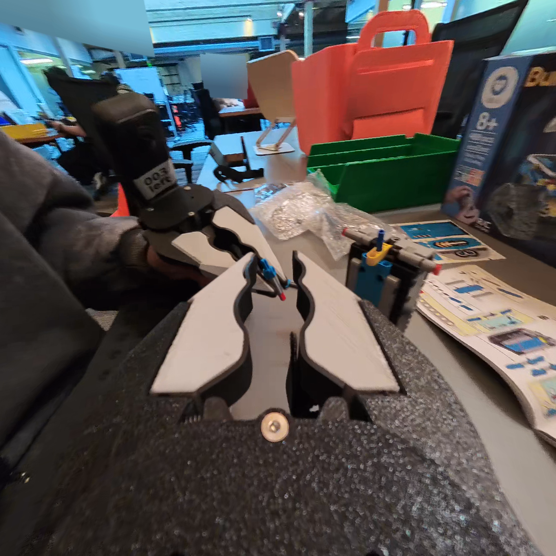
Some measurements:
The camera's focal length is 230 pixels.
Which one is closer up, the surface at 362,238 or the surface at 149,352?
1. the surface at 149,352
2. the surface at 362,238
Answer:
1
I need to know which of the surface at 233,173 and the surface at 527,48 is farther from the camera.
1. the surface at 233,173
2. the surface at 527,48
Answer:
2
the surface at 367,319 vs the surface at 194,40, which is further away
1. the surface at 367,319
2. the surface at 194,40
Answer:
2
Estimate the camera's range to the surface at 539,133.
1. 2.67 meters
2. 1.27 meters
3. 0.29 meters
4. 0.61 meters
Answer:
3
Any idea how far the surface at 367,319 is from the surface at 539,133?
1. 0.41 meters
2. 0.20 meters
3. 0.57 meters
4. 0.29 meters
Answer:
1
